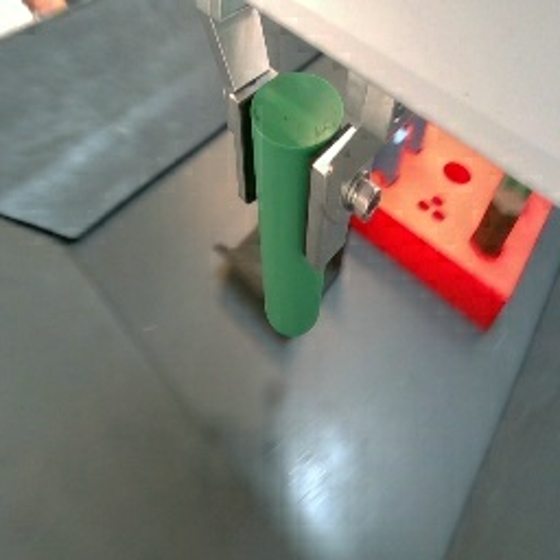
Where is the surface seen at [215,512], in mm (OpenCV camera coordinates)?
(-46, 140, 271)

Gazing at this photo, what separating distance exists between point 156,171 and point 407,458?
1.459 feet

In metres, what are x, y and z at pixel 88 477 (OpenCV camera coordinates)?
(-0.131, 0.105, 0.239)

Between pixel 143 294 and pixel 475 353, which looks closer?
pixel 475 353

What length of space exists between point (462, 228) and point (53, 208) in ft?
1.71

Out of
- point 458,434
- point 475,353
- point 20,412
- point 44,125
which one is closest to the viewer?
point 20,412

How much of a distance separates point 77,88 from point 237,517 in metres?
0.47

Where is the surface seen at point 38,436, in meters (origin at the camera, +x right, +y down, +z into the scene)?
(-0.169, 0.084, 0.242)

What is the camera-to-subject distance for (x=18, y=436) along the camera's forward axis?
0.772 feet

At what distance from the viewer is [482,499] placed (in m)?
0.30

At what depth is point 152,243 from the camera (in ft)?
1.52

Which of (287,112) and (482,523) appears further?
(482,523)

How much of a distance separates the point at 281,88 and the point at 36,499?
23.3cm

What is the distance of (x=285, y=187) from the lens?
125 millimetres

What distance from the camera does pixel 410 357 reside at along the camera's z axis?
14.94 inches

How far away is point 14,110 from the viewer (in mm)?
441

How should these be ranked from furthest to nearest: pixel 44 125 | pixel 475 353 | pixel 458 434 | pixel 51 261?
pixel 44 125
pixel 51 261
pixel 475 353
pixel 458 434

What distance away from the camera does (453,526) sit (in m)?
0.30

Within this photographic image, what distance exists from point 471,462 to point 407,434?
6.0 cm

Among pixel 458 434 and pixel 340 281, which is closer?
pixel 458 434

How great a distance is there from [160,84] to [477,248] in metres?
0.48

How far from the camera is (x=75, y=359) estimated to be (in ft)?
1.03

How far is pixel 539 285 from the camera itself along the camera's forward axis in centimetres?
42.1
